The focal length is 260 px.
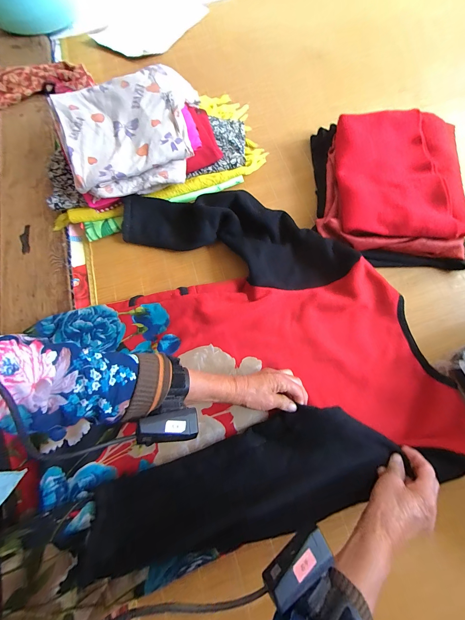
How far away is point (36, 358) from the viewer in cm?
25.9

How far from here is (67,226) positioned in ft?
1.776

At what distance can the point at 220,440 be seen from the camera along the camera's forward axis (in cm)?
43.5

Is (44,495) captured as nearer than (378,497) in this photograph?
No

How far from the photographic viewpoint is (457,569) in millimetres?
387

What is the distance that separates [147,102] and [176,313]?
1.340 ft

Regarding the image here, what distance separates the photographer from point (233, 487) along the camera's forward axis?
1.262 ft

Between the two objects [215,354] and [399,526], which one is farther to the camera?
[215,354]

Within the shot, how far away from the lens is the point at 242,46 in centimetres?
66.8

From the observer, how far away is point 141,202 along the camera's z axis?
20.51 inches

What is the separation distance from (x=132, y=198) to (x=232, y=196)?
20.6 centimetres

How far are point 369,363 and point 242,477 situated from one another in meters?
0.270

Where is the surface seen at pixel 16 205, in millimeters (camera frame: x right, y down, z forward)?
(-472, -235, 573)

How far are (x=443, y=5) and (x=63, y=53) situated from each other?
44.99 inches

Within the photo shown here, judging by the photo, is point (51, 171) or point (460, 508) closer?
point (460, 508)

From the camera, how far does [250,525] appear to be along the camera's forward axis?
14.27 inches

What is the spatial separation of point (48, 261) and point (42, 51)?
736 millimetres

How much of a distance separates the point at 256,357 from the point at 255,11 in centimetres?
100.3

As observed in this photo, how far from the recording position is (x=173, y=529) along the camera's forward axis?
375 millimetres

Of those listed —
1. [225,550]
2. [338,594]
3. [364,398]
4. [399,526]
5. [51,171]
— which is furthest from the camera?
[51,171]

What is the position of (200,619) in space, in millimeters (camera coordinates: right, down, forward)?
(-40, 423, 405)

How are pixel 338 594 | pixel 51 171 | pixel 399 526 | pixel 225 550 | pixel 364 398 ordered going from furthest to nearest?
pixel 51 171 → pixel 364 398 → pixel 225 550 → pixel 399 526 → pixel 338 594

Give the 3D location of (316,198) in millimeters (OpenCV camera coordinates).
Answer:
(193, -255, 546)
